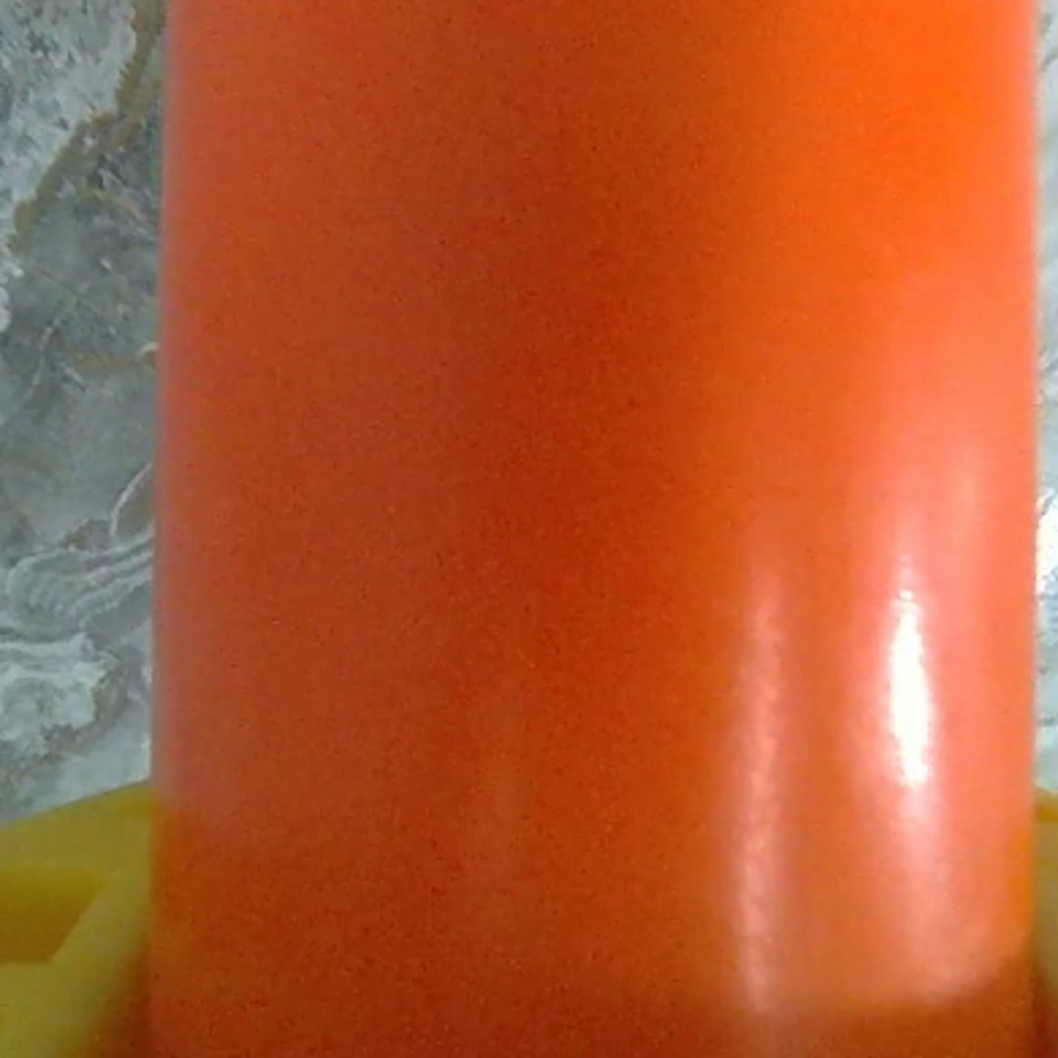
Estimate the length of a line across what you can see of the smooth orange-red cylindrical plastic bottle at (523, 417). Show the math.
True size ≈ 5.2 cm
Opposite edges: (164, 417), (1032, 417)
Size in the image = 1032 - 164 = 868 px
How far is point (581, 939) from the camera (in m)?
0.053
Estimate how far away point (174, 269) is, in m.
0.065
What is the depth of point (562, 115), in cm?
5.4
